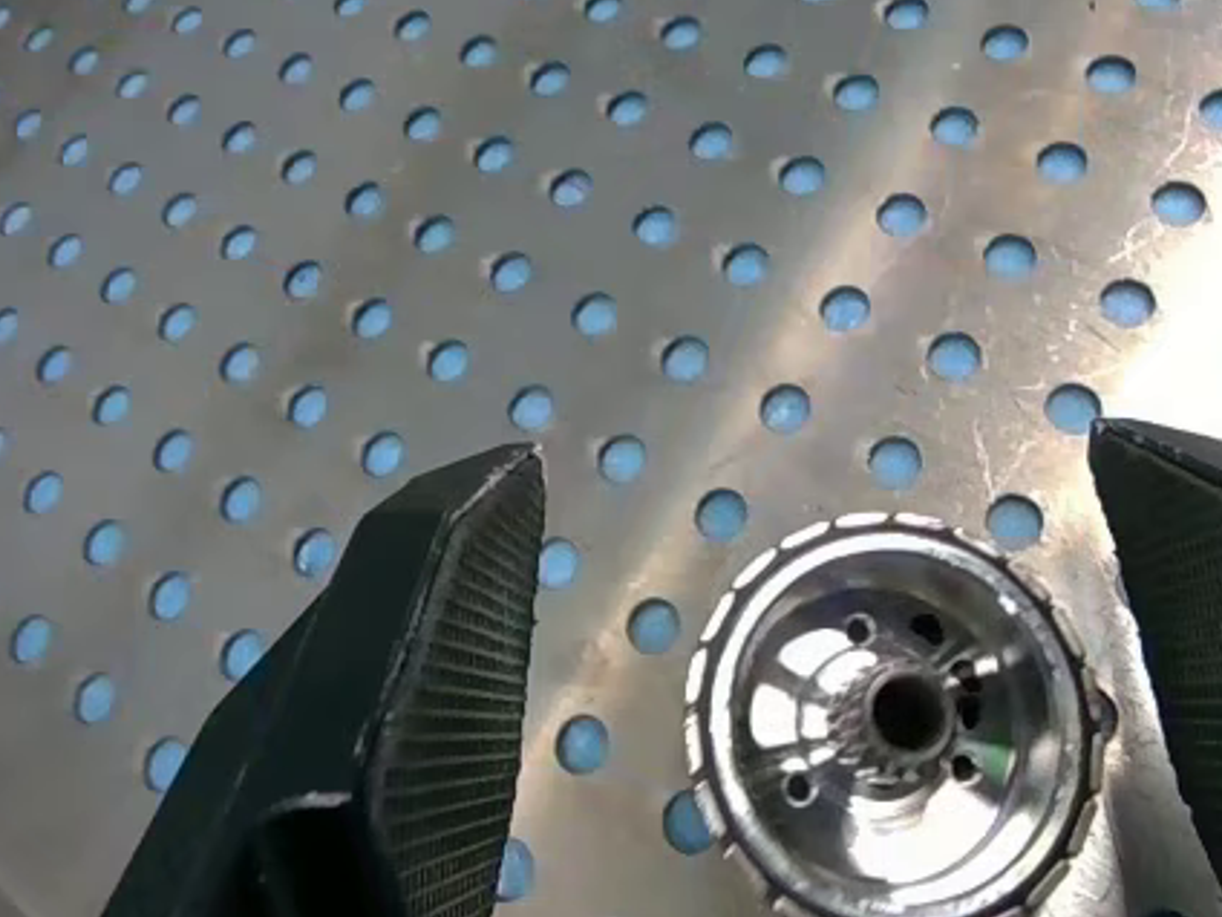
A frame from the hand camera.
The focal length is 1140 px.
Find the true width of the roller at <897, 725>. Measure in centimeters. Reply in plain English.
For the roller at <897, 725>, the width is 3.9 centimeters.
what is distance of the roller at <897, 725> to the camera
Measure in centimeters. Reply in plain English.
The camera sees the roller at <897, 725> at a depth of 11.0 centimeters.
